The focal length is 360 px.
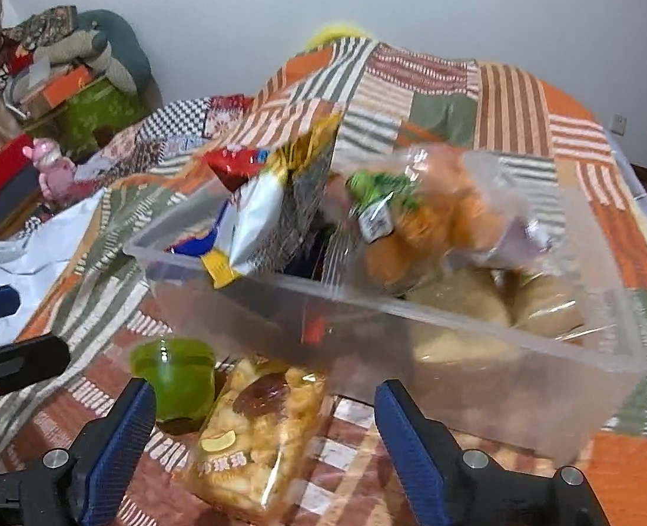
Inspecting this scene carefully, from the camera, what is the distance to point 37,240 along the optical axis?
61.2cm

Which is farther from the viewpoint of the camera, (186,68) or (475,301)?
(186,68)

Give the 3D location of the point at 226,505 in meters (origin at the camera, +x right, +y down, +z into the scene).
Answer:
(-0.036, 0.097, 0.120)

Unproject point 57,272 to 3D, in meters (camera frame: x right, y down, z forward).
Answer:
(-0.483, 0.008, 0.539)

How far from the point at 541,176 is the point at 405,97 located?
23.8 cm

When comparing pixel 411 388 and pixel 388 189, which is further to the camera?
pixel 411 388

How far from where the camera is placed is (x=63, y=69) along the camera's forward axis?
3.774 feet

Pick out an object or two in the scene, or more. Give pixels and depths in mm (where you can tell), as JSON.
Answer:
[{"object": "green jelly cup", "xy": [179, 376], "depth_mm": 166}, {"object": "clear bin", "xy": [391, 317]}]

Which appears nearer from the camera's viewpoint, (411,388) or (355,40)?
(411,388)

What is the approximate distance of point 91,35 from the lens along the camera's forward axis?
114.3 centimetres

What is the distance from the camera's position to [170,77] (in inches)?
58.04

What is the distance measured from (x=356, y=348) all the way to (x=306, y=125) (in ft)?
1.300

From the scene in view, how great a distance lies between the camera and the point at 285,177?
133 millimetres

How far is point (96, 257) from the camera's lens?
30.6 centimetres

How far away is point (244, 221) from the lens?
127 mm

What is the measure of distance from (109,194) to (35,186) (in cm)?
78.1

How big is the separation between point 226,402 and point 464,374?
10.5 cm

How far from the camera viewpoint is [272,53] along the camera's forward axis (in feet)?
4.457
